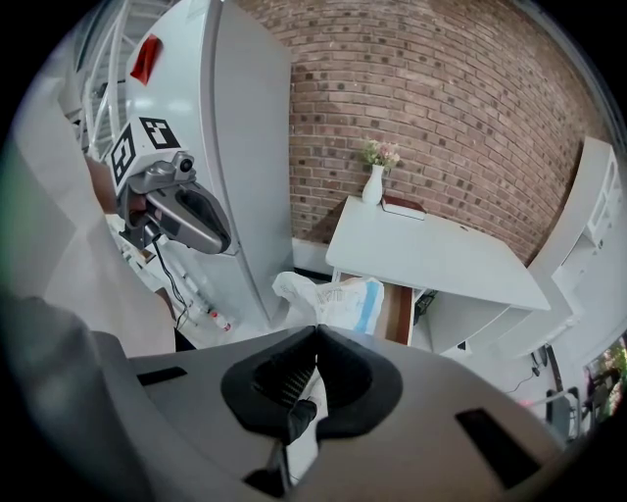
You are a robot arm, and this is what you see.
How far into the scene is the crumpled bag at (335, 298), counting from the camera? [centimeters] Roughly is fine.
13 centimeters
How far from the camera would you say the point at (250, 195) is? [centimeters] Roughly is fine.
52 centimeters
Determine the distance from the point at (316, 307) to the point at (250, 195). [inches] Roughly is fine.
21 inches
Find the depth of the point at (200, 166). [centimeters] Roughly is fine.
31 centimeters
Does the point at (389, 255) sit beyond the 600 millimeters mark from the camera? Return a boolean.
false
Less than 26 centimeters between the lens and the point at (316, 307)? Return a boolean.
true
